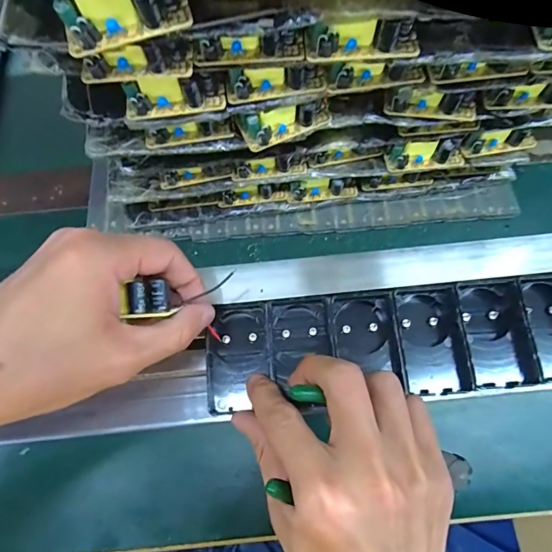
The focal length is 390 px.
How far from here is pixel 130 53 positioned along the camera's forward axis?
220 mm

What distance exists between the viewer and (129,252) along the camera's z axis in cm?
19.8

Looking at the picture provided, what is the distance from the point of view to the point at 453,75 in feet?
0.834

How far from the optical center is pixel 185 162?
1.012ft

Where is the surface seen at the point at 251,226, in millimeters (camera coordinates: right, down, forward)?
(-23, -46, 364)

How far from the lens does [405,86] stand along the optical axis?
0.854 feet

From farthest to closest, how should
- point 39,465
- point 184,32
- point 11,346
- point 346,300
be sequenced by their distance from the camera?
1. point 39,465
2. point 346,300
3. point 184,32
4. point 11,346

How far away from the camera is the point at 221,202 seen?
359mm

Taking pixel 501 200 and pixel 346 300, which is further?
pixel 501 200

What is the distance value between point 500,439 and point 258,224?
0.268 meters

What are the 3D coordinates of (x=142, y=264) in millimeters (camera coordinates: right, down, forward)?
(-71, -6, 210)

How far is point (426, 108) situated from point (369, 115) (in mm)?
40

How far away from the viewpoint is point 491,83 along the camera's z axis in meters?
0.256

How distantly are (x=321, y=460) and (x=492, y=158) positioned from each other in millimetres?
287

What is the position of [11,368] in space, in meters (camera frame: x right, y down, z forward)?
(-0.114, 0.040, 0.169)

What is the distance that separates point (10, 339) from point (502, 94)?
1.092ft

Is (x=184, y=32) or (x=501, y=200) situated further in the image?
(x=501, y=200)

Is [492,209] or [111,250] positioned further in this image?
[492,209]

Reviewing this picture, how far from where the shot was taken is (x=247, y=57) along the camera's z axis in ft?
0.750

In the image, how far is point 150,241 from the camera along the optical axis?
21.4 cm

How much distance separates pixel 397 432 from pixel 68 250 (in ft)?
0.602

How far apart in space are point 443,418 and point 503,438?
0.051 m

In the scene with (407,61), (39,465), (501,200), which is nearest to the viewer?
(407,61)
